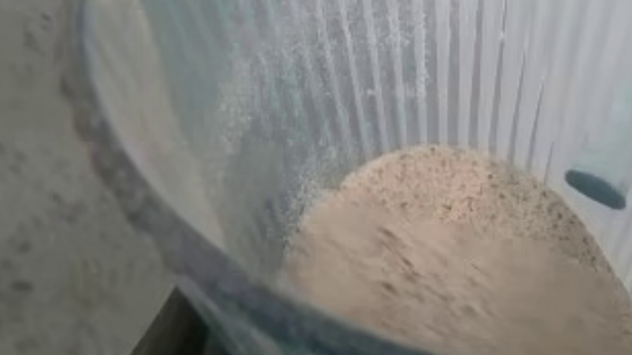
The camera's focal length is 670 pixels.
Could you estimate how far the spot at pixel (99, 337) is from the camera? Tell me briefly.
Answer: The spot at pixel (99, 337) appears at a camera distance of 0.202 meters.
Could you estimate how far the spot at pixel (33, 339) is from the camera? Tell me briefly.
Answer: The spot at pixel (33, 339) appears at a camera distance of 0.189 meters.
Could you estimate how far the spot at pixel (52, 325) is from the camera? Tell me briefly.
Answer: The spot at pixel (52, 325) appears at a camera distance of 0.193 meters.
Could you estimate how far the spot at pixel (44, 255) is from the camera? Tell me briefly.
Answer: The spot at pixel (44, 255) appears at a camera distance of 0.194 meters.
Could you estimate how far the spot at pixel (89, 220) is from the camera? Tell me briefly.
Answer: The spot at pixel (89, 220) appears at a camera distance of 0.205 meters.
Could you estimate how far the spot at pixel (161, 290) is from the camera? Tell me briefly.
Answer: The spot at pixel (161, 290) appears at a camera distance of 0.218 meters.
